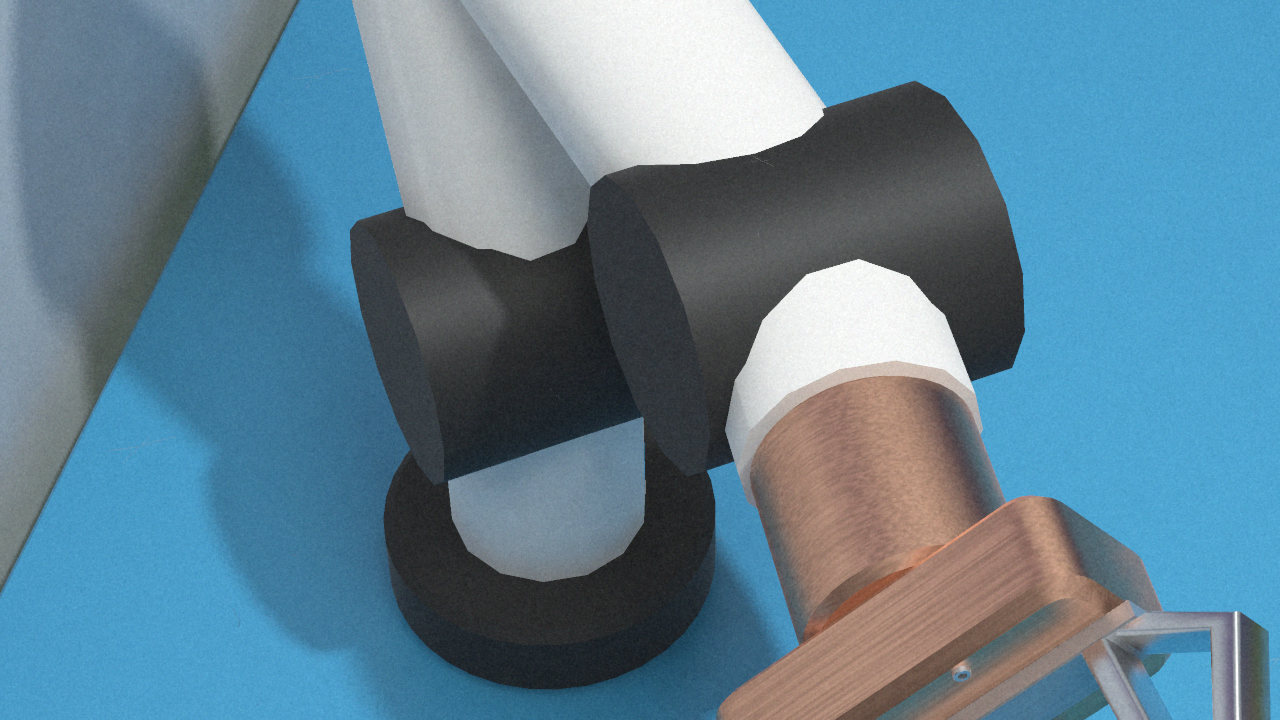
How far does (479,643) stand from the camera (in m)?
1.01

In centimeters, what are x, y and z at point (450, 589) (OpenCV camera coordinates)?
(-6.9, 8.3, 101.8)

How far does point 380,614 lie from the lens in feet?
3.46

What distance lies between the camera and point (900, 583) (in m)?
0.73

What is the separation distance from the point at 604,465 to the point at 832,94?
0.32 meters

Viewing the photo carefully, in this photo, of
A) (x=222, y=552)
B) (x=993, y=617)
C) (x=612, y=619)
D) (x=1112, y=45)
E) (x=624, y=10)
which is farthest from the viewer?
(x=1112, y=45)

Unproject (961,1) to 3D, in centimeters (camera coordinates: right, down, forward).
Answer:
(14.6, -16.3, 128.2)

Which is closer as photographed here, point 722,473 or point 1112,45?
point 722,473

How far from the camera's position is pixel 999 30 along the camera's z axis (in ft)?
4.16

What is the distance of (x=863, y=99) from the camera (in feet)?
2.78

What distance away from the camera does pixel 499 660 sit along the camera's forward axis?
3.335ft

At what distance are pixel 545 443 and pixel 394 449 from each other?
0.17 m

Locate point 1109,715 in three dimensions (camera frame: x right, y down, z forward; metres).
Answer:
(0.170, 0.129, 1.018)

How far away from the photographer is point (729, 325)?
798 millimetres

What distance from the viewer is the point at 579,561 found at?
3.329 feet

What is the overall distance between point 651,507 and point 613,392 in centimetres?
11.4

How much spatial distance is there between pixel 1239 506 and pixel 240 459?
38.9cm

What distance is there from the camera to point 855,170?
816 mm

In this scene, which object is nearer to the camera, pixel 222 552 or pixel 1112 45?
pixel 222 552

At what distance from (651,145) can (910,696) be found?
0.20 m

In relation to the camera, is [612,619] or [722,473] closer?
[612,619]

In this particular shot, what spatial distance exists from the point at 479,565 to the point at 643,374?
0.622 feet

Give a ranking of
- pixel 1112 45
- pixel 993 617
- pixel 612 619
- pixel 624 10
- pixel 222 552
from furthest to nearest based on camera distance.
1. pixel 1112 45
2. pixel 222 552
3. pixel 612 619
4. pixel 624 10
5. pixel 993 617
